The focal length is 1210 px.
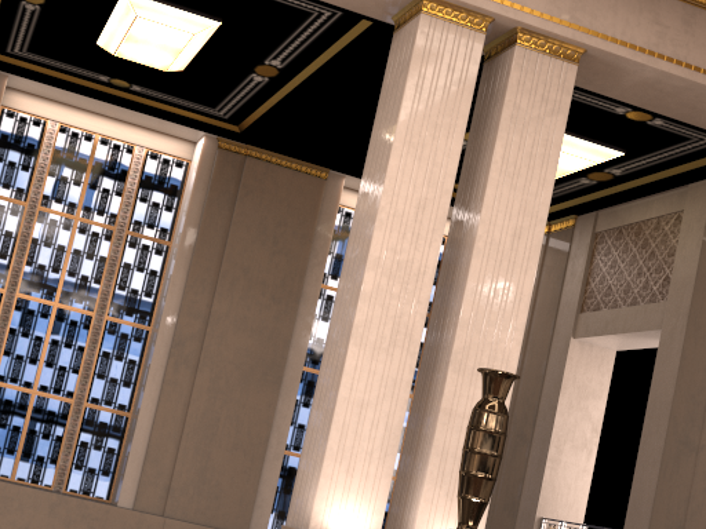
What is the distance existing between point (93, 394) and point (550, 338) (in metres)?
6.80

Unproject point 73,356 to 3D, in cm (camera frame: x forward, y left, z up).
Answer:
(1769, 414, -135)

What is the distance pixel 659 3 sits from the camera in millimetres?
12810

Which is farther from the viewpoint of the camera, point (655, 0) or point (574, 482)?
point (574, 482)

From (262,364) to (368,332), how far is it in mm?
6761

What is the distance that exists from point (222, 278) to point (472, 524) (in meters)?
8.54

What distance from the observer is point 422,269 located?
11.7 meters

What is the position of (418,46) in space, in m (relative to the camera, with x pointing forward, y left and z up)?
(12.00, -0.61, 2.09)

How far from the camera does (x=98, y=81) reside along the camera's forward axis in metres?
17.2

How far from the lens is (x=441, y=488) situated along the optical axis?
11565mm

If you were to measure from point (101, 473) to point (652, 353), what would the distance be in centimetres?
961

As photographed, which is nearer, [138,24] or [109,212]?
[138,24]

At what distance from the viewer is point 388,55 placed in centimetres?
1376

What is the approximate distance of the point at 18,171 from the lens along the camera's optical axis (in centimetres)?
1772

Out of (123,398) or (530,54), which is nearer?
(530,54)

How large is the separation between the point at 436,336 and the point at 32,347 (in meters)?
7.65

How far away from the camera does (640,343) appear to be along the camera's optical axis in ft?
55.8

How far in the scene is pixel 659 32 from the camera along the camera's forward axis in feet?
41.9

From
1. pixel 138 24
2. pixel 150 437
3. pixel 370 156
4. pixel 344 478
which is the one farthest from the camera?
pixel 150 437

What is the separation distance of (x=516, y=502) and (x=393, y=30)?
25.5 ft

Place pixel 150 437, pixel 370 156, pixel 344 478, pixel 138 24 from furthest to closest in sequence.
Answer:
1. pixel 150 437
2. pixel 138 24
3. pixel 370 156
4. pixel 344 478

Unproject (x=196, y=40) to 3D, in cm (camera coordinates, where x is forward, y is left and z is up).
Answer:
(1447, 186, 265)

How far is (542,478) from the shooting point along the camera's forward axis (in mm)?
17305
